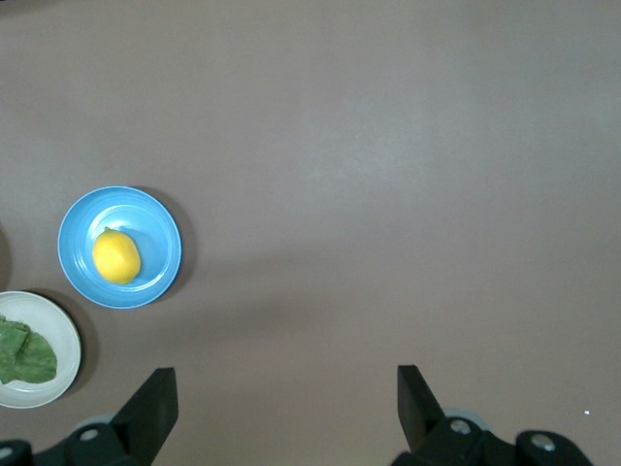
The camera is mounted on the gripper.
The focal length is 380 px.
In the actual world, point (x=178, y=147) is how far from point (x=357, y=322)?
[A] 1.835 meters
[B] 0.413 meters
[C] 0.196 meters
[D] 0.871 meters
[B]
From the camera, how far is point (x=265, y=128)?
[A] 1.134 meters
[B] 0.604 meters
[B]
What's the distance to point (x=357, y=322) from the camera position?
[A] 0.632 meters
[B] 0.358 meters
[A]
